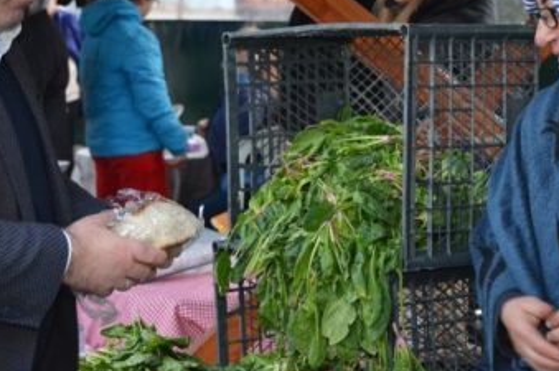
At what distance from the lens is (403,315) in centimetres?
239

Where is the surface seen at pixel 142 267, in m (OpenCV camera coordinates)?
(-0.23, 0.14, 2.15)

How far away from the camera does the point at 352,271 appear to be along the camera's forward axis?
2378 millimetres

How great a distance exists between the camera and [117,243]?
2142mm

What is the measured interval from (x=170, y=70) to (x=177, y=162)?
2.38 m

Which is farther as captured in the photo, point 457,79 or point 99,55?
point 99,55

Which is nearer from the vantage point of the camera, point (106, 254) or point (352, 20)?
point (106, 254)

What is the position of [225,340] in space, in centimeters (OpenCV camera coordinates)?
(-12, 35, 297)

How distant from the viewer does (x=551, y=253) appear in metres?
2.18

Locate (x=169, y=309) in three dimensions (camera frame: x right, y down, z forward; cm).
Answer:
(-35, 39, 410)

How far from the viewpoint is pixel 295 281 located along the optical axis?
244 centimetres

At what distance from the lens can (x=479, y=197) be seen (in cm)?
252

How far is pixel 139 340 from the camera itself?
2.83m

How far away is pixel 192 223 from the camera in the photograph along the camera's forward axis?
91.9 inches

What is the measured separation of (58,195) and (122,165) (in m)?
3.96

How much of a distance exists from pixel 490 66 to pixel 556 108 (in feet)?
0.81

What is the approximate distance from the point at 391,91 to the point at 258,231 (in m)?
0.52

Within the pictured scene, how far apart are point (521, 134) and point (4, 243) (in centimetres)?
93

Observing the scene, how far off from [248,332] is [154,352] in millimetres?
409

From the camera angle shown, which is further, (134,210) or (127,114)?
(127,114)

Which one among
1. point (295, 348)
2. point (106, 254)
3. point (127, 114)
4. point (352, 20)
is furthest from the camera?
point (127, 114)

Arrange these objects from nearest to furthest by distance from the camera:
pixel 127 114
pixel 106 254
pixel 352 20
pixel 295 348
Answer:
pixel 106 254 → pixel 295 348 → pixel 352 20 → pixel 127 114

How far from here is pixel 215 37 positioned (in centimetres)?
891
